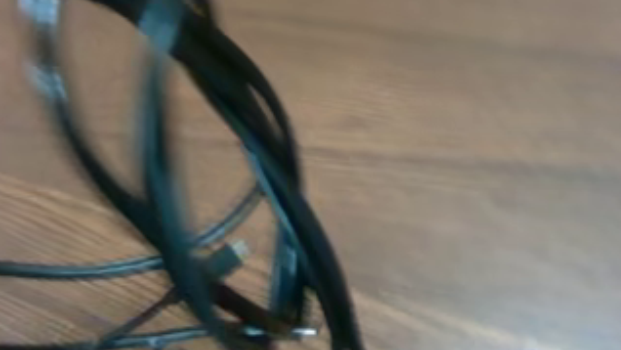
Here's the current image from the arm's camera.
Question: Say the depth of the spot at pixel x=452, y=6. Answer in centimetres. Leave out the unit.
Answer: 49.6

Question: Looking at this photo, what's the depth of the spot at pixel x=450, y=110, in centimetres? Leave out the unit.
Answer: 44.3

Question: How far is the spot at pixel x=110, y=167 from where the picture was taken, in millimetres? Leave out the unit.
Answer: 500

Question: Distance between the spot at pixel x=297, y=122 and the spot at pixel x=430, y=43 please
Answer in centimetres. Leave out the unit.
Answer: 11.9

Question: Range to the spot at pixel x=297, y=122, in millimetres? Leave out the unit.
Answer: 473

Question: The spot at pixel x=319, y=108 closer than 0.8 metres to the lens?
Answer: yep

